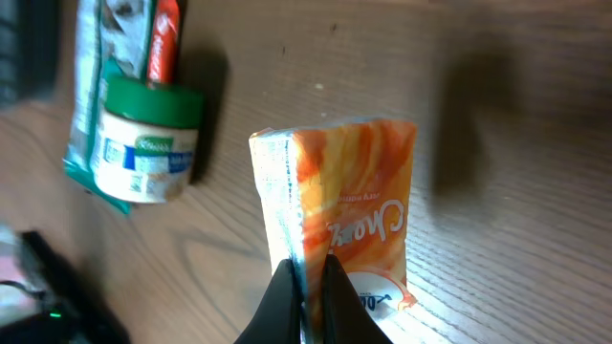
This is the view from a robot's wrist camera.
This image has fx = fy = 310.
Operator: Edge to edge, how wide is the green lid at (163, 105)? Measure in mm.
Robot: roughly 27 millimeters
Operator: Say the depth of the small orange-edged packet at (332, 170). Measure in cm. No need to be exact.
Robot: roughly 8 centimeters
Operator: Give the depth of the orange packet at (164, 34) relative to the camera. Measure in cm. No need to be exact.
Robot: roughly 26 centimeters
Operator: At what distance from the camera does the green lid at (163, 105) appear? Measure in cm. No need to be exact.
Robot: roughly 21 centimeters
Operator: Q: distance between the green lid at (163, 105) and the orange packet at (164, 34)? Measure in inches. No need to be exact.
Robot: roughly 4 inches
